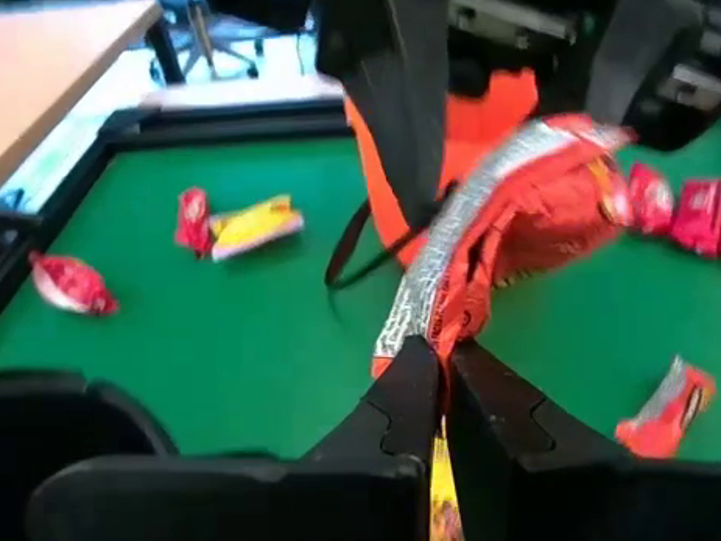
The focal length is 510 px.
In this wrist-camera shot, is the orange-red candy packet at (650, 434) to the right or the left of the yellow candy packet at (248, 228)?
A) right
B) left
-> A
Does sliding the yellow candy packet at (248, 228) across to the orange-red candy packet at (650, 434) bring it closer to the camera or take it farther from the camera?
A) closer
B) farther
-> A
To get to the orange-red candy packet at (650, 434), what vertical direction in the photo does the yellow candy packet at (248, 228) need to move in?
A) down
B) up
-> A
